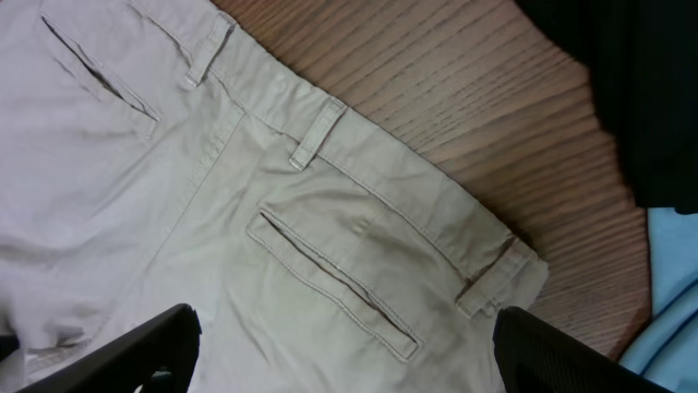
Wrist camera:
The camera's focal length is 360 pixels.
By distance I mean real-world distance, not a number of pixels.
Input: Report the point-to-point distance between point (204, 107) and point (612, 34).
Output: Approx. 257 millimeters
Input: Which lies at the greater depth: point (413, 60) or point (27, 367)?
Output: Point (27, 367)
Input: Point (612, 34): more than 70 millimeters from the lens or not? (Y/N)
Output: Y
